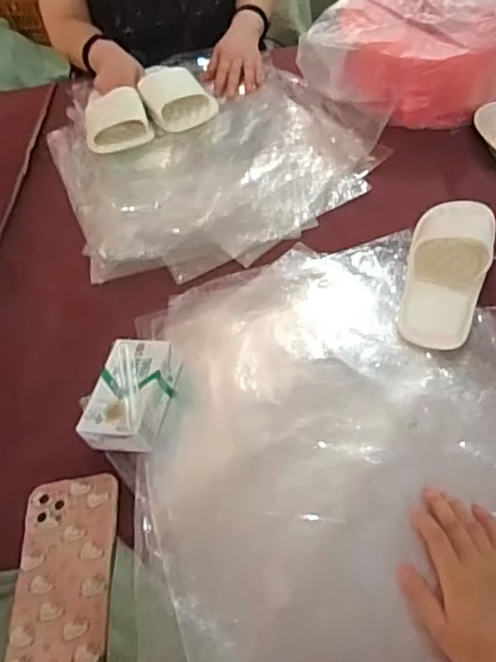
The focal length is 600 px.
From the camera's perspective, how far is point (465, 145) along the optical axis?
80.5 cm

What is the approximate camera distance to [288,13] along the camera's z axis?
4.042 ft

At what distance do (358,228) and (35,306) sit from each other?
0.40 meters

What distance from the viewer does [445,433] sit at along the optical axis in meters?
0.56

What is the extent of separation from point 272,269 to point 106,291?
20.4 centimetres

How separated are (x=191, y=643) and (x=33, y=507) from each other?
0.665ft

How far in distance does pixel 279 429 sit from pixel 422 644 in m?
0.22

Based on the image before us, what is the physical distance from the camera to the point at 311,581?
519mm

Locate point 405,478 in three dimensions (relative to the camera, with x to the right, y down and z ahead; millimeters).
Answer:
(148, 134, 553)

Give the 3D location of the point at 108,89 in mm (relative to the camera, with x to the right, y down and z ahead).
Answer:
(-215, -384, 953)

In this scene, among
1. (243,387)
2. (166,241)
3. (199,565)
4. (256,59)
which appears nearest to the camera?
(199,565)

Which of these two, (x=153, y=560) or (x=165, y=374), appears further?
(x=165, y=374)

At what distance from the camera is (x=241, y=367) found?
2.109 feet

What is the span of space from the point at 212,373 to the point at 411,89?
49.5cm

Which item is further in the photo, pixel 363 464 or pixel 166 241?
pixel 166 241

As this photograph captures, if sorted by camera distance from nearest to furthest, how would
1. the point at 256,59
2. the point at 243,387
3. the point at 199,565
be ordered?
1. the point at 199,565
2. the point at 243,387
3. the point at 256,59

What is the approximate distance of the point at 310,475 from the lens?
0.56 metres

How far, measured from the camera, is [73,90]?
1.07 meters

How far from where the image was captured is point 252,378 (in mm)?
631

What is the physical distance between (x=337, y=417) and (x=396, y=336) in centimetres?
11.5

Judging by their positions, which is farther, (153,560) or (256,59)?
(256,59)

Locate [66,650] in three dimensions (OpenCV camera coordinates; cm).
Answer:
(-13.8, 25.1, 53.9)

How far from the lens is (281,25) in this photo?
1228mm
